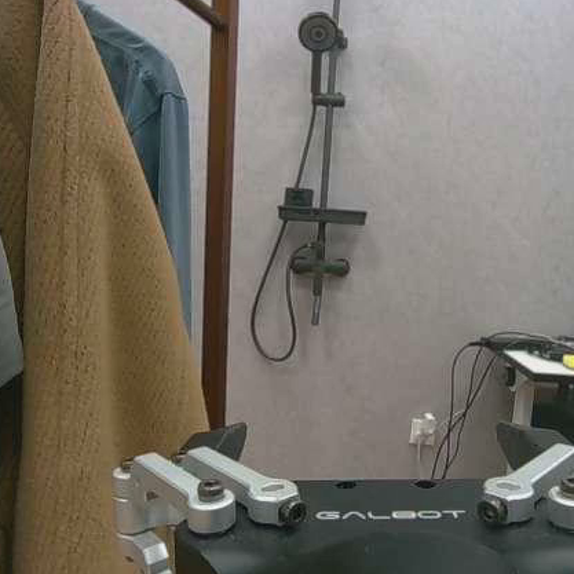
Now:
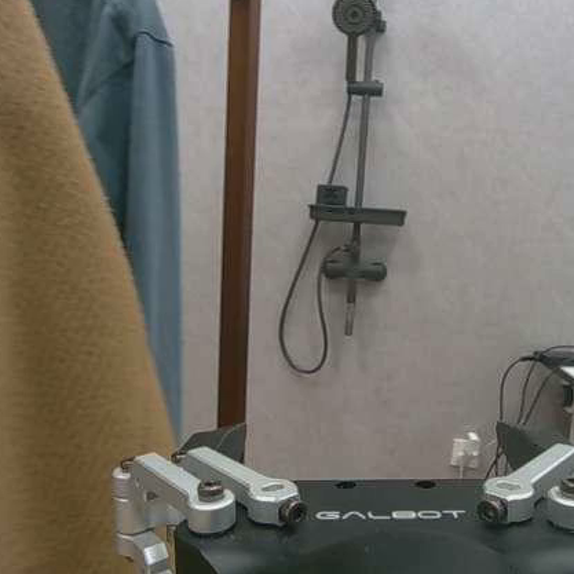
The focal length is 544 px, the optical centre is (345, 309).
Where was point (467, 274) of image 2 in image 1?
[422, 269]
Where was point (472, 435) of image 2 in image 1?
[428, 415]
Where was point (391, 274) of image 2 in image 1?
[354, 269]
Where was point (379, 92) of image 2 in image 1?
[341, 104]
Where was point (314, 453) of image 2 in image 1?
[284, 435]
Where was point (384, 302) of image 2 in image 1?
[348, 294]
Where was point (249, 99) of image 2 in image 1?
[229, 118]
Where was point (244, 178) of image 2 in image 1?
[225, 185]
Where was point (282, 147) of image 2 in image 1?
[253, 153]
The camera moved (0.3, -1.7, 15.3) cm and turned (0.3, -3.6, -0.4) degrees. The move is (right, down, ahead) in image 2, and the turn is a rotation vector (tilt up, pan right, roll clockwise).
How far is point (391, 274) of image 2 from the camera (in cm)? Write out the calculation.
Same point in image 1: (354, 269)
Lens distortion: small
With the camera's turn undone = (354, 269) rotated by (-0.3, 3.6, 0.4) degrees = (389, 272)
Parallax in x = 389 - 391 = -2 px, too small to triangulate
Depth ~ 166.1 cm
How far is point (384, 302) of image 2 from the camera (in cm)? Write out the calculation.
Same point in image 1: (348, 294)
Lens distortion: small
With the camera's turn undone = (348, 294) rotated by (-0.3, 3.6, 0.4) degrees = (382, 297)
Parallax in y = 297 - 302 = -5 px, too small to triangulate
Depth ~ 167.1 cm
